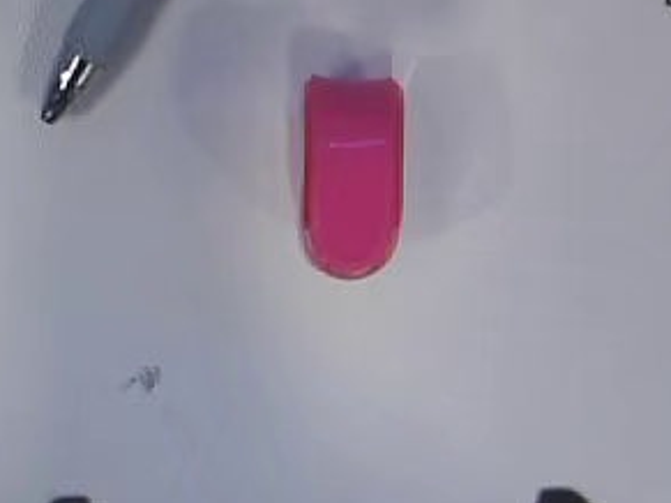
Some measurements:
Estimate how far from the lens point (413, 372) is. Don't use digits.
Two hundred fifty-eight millimetres

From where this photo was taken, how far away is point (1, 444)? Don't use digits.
Two hundred fifty-nine millimetres

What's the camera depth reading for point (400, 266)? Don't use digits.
Two hundred fifty-two millimetres

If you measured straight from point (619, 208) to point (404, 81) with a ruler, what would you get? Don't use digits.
Fifty-five millimetres

